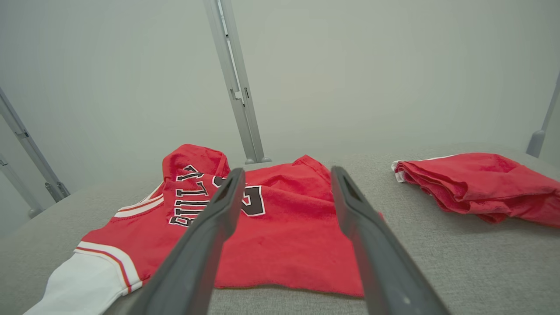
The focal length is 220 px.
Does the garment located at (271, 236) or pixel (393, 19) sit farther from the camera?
Probably pixel (393, 19).

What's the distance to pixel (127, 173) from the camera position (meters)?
The depth is 0.940 meters.

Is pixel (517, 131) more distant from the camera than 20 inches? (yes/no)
Yes

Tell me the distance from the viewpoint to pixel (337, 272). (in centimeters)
Looks like 21.0 centimeters.

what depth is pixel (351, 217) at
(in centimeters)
Somewhere near 8.2 centimeters.

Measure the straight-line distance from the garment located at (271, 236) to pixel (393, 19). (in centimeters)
Approximately 67.1 centimeters.

